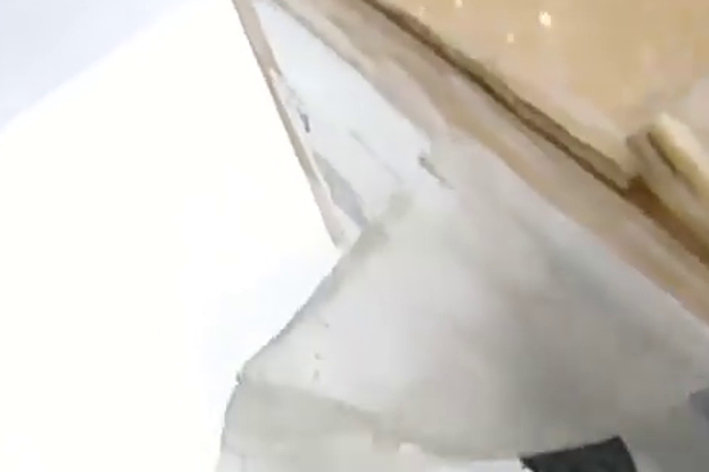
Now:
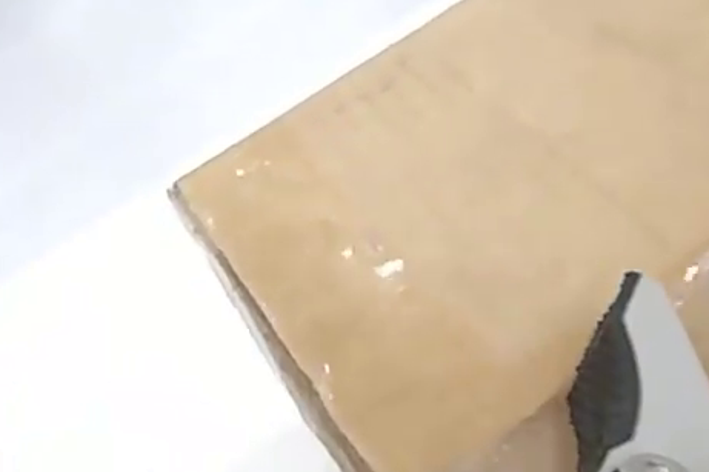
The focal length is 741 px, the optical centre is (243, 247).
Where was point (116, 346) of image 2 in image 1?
[105, 195]
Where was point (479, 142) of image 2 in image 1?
out of view
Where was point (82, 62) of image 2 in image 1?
out of view
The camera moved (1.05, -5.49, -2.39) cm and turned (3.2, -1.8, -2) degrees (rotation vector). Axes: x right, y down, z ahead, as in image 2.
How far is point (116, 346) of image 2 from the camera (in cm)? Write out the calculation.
In image 1: (105, 195)
Lens distortion: small
Without the rotation = (105, 195) rotated by (-3.2, 1.8, 2) degrees = (130, 232)
Shift in y = 232 - 346 = -114 px
Pixels from centre = 232 - 247 = -15 px
Depth = (focal length * move down - pixels from centre * move ahead) / shift = (741 * (-5.49) - (-15) * (-2.39)) / (-114) = (-4068.09 - 35.85) / (-114) = -4103.94 / (-114) = 36.0 cm
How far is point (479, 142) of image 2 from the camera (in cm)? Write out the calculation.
In image 1: out of view, so can't triangulate
Depth: about 16.2 cm
